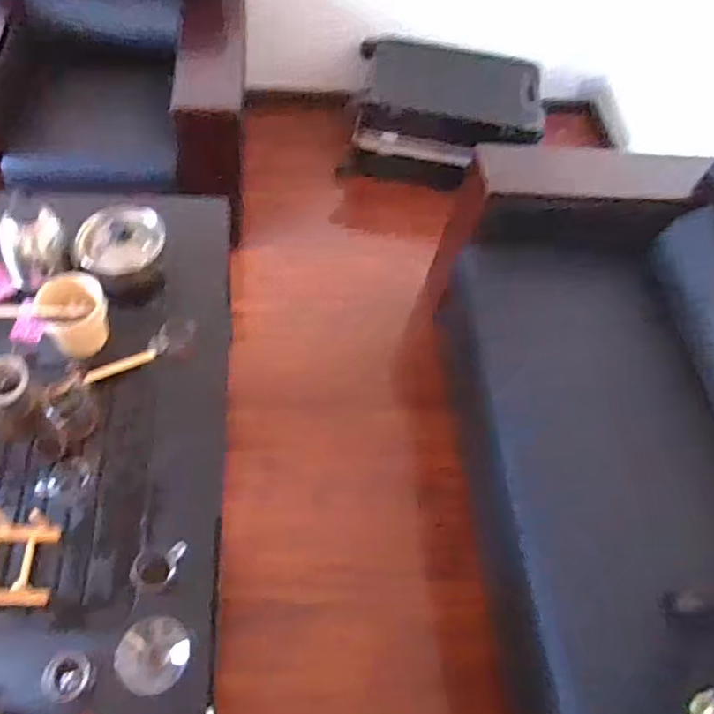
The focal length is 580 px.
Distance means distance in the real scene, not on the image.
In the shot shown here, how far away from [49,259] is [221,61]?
129.5 cm

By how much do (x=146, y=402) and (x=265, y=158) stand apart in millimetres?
1596

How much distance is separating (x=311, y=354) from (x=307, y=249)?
38.6 cm

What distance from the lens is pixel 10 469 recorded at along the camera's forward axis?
894mm

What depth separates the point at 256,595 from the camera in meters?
1.908

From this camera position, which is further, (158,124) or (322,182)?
(322,182)

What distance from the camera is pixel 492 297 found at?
191.8 centimetres

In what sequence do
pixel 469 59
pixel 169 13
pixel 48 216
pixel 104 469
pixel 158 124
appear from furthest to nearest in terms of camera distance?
1. pixel 469 59
2. pixel 158 124
3. pixel 169 13
4. pixel 48 216
5. pixel 104 469

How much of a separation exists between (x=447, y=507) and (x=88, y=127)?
1.814m

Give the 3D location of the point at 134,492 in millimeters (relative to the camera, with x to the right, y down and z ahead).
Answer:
(-367, 224, 906)

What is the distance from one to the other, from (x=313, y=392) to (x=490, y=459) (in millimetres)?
697

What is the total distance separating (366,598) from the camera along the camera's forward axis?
1880mm

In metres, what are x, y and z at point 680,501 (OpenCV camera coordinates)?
(0.759, 0.352, 1.498)

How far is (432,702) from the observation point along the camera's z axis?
1712 mm

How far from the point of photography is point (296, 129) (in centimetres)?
234.5

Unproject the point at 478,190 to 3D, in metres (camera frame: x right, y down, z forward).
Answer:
(0.313, -0.443, 1.665)

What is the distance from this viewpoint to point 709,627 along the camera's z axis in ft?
3.425

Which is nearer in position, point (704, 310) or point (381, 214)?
point (704, 310)

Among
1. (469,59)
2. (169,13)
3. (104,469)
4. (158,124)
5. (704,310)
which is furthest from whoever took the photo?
(469,59)

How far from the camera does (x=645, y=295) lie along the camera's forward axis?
1640 mm

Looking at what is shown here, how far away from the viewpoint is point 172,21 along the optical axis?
181.6 cm

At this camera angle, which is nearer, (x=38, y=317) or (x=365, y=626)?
(x=38, y=317)

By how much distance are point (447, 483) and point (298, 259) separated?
0.957m
